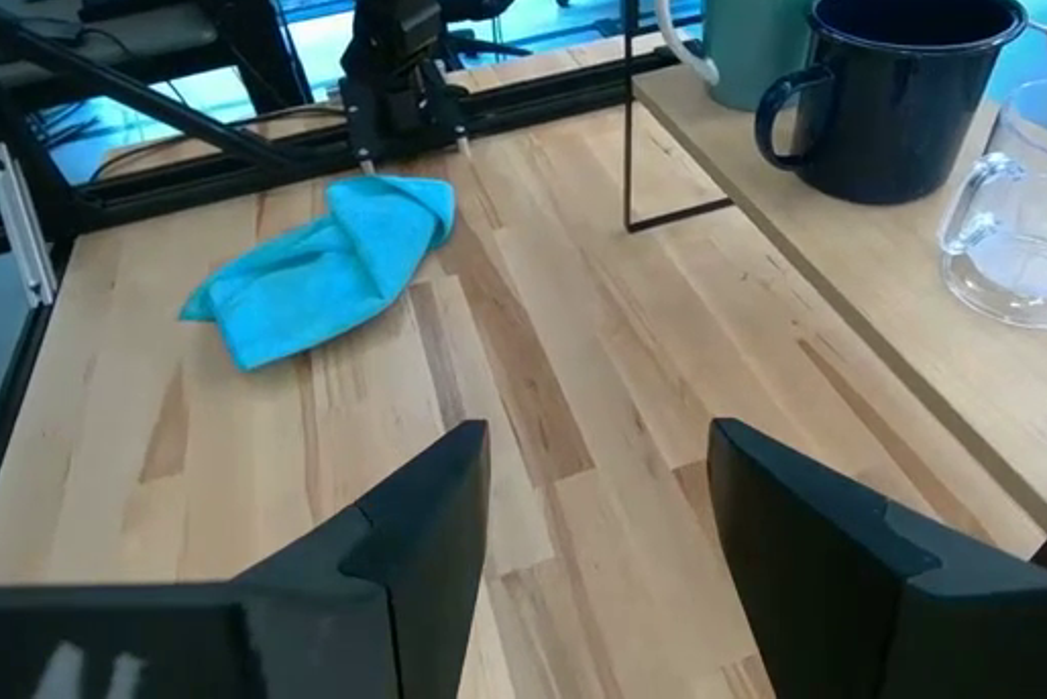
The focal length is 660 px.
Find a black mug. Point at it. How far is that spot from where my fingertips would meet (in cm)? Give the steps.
Where the fingertips would meet: pixel (608, 444), depth: about 10.9 cm
Black mug: pixel (935, 49), depth: about 30.1 cm
Ahead = object depth - fingertip depth = 30.1 - 10.9 = 19.2 cm
Right of the fingertips: about 17.0 cm
Down from the fingertips: about -14.9 cm
Straight-line distance = sqrt(ahead^2 + right^2 + down^2) = sqrt(19.2^2 + 17.0^2 + (-14.9)^2) = 29.7 cm
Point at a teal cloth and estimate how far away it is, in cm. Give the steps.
Pixel: (316, 280)
Edge pixels: (226, 345), (445, 182)
Span in the image = sqrt((445 - 226)^2 + (345 - 182)^2) = 273 px
Physical span: about 25.1 cm
Distance from the camera = focal length * physical span / span in the image = 660 * 25.1 / 273 = 60.7 cm
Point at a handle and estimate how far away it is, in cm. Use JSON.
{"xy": [813, 76], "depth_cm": 33.6}
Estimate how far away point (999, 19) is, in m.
0.33
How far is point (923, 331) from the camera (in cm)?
29.9
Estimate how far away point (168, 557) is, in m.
0.42
